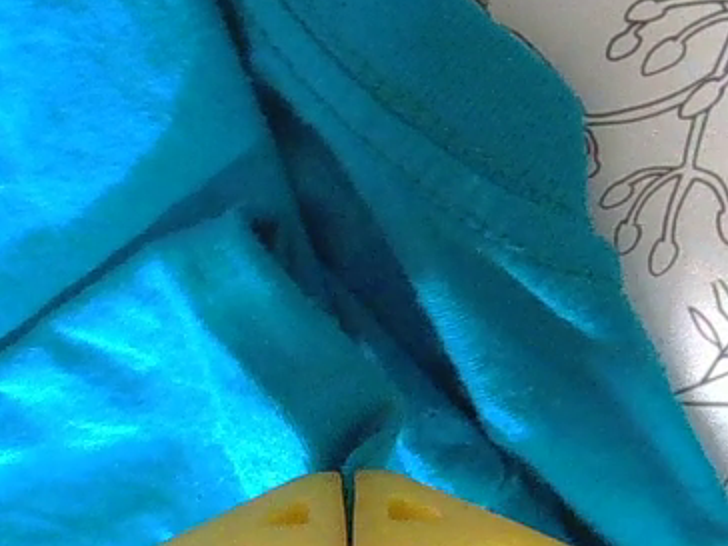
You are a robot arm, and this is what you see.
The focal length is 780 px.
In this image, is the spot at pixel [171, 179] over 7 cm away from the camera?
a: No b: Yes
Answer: b: Yes
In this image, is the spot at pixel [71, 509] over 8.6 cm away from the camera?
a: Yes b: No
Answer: a: Yes
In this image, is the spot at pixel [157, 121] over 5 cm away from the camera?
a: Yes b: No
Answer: a: Yes
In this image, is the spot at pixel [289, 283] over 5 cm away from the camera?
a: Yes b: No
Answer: a: Yes
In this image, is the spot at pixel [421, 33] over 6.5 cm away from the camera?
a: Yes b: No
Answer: a: Yes
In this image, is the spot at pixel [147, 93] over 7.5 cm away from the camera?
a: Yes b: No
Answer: a: Yes
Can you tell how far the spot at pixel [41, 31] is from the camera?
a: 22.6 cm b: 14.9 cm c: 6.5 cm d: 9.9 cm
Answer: d: 9.9 cm
